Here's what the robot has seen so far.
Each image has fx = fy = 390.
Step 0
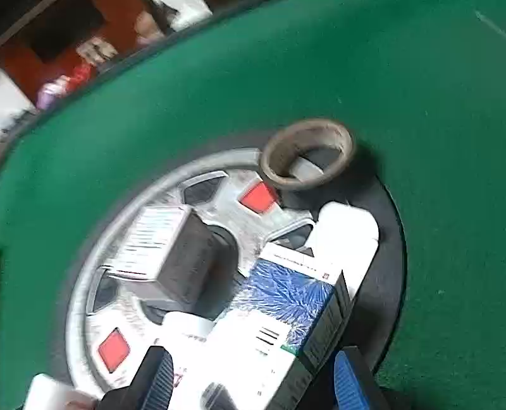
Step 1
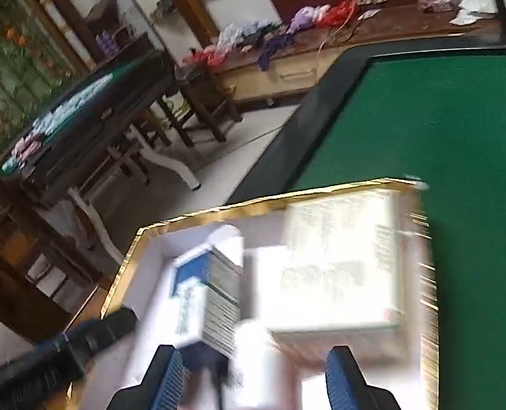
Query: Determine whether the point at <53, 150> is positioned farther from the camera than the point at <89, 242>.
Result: no
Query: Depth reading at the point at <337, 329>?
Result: 183 millimetres
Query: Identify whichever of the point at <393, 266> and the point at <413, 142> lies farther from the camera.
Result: the point at <413, 142>
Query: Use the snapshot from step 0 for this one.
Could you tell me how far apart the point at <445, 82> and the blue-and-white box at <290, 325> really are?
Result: 202 millimetres
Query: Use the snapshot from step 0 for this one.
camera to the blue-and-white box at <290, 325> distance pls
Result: 130 millimetres
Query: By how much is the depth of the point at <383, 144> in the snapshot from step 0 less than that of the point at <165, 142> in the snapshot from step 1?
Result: 2423 millimetres
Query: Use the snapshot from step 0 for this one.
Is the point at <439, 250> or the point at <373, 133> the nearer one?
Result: the point at <439, 250>
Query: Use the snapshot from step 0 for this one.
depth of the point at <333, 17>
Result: 362 millimetres
